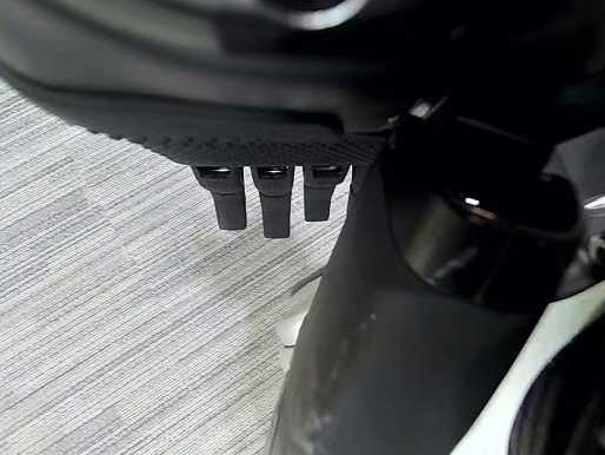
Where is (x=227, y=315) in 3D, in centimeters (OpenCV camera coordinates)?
(-11.4, 13.4, 54.5)

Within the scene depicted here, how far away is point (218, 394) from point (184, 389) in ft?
0.17

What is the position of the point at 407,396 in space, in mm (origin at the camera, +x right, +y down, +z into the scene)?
(24, 38, 82)

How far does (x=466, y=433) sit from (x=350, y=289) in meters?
0.05

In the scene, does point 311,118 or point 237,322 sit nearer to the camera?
point 311,118

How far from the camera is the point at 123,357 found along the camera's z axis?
0.52m

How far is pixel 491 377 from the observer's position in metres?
0.08

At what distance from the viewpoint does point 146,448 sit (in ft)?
1.70

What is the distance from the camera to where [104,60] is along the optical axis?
5.3 centimetres

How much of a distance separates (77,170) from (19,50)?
1.899 ft

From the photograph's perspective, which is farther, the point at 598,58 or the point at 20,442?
the point at 20,442

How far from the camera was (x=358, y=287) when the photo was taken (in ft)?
0.25

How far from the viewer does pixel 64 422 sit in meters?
0.51

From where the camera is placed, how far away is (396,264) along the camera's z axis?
69 millimetres

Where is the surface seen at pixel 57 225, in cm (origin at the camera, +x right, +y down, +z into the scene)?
(-36.6, -0.3, 53.1)

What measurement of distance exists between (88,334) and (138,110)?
569 millimetres

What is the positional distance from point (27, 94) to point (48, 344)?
586 mm

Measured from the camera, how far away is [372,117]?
64 millimetres

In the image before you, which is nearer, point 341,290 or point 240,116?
point 240,116

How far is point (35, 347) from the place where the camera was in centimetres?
51.0

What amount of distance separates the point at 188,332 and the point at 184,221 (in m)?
0.17
